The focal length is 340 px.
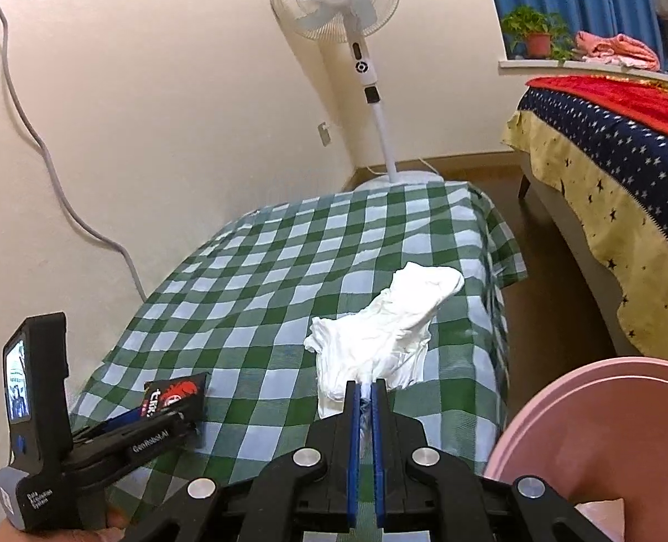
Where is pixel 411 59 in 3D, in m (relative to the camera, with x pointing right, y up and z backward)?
(0.295, 0.889, -1.190)

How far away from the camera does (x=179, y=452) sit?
9.21 inches

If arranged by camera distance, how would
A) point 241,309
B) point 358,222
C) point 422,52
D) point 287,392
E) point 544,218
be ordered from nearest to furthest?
1. point 287,392
2. point 241,309
3. point 358,222
4. point 544,218
5. point 422,52

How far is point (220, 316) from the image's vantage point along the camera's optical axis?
1.269 feet

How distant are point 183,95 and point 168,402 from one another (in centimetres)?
59.0

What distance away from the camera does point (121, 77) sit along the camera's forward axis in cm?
42.2

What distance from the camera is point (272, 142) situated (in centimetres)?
90.1

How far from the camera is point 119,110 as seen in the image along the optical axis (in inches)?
16.98

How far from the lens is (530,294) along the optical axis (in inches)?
28.68

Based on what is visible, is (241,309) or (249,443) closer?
(249,443)

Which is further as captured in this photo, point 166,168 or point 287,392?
point 166,168

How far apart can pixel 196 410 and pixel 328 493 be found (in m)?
0.201

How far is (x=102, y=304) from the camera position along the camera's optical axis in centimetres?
40.2

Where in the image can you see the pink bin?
(636,478)

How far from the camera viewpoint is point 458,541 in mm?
44

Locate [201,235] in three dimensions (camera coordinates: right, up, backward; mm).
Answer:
(-256, 72, -619)

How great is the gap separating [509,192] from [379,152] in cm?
60.6

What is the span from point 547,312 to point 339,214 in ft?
1.744
